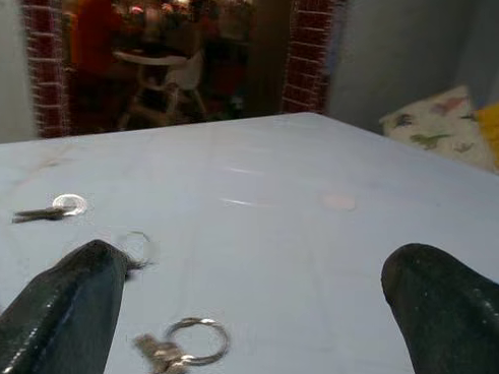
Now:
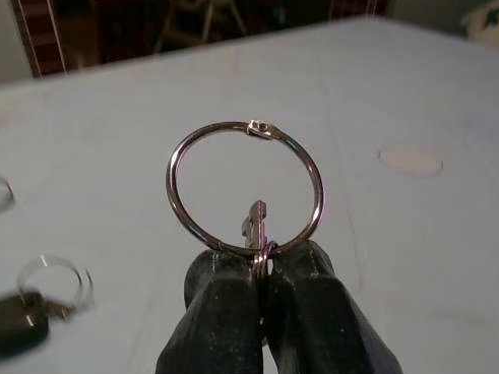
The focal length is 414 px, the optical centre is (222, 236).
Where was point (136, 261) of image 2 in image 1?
[176, 243]
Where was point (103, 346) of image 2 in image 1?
[166, 279]
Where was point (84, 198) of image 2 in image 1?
[133, 211]
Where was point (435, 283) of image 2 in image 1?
[346, 260]
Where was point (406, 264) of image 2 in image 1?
[330, 251]
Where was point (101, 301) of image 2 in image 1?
[159, 261]
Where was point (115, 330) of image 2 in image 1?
[171, 273]
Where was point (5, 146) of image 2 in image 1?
[65, 179]
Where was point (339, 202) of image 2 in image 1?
[293, 221]
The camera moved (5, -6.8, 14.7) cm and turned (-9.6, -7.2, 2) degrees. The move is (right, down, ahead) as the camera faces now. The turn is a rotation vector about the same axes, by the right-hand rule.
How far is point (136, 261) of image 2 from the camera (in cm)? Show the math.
Same point in image 1: (176, 243)
Lens distortion: small
With the camera's turn undone = (176, 243) rotated by (9.6, 7.2, -2) degrees = (227, 174)
Parallax in x = 227 - 136 = 91 px
Pixels from centre = 227 - 222 = 5 px
Depth = (focal length × move right - pixels from centre × move ahead) / parallax = (414 × 5 - 5 × 14.7) / 91 = (2070 - 73.5) / 91 = 1996.5 / 91 = 21.9 cm
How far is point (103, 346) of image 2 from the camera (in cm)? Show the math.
Same point in image 1: (166, 279)
Lens distortion: small
With the camera's turn undone = (166, 279) rotated by (9.6, 7.2, -2) degrees = (219, 210)
Parallax in y = 210 - 346 = -136 px
Pixels from centre = 210 - 236 = -26 px
Depth = (focal length × move down - pixels from centre × move ahead) / parallax = (414 × (-6.8) - (-26) × 14.7) / (-136) = (-2815.2 - (-382.2)) / (-136) = -2433 / (-136) = 17.9 cm
